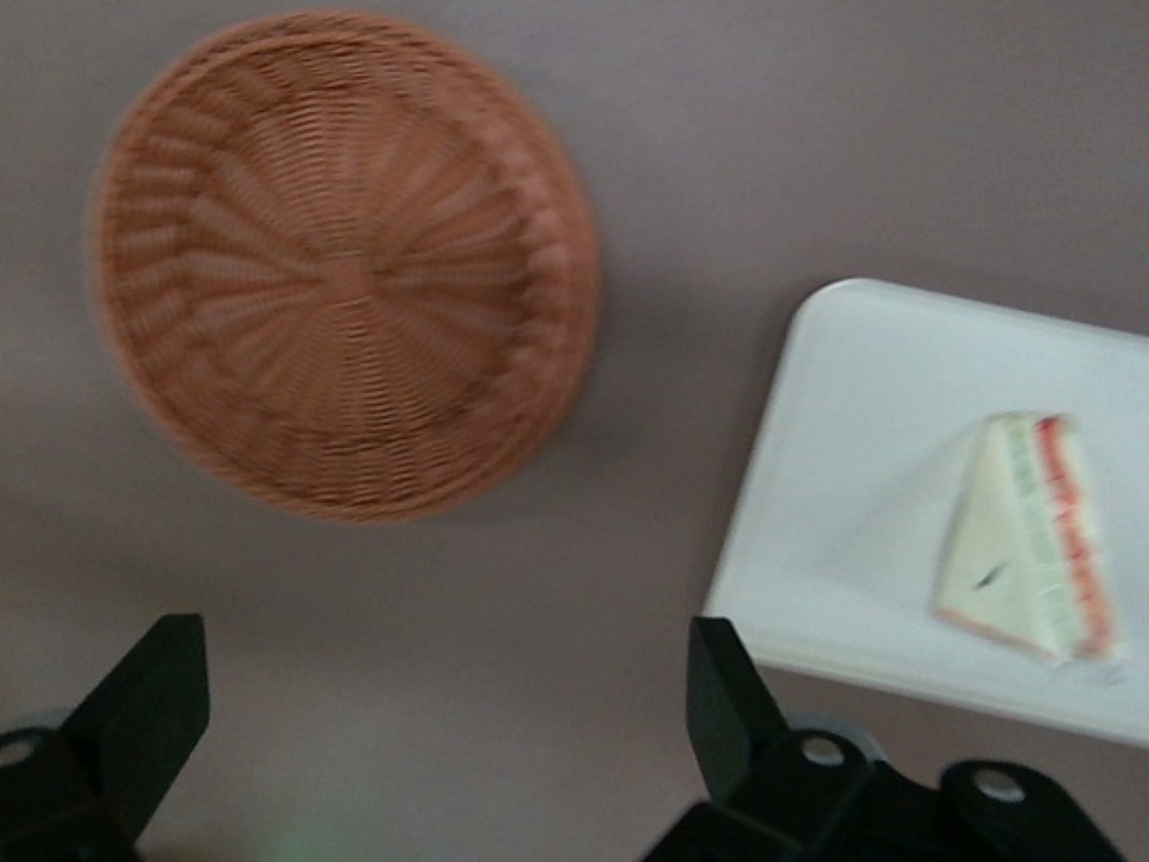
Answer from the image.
<question>Camera-to-basket range (inches)? Use a full sentence.</question>
<answer>The estimated depth of the basket from the camera is 19.8 in.</answer>
<question>Width across the basket, please. Use inches. Tell me briefly.</question>
<answer>Edge to edge, the basket spans 11.3 in.</answer>
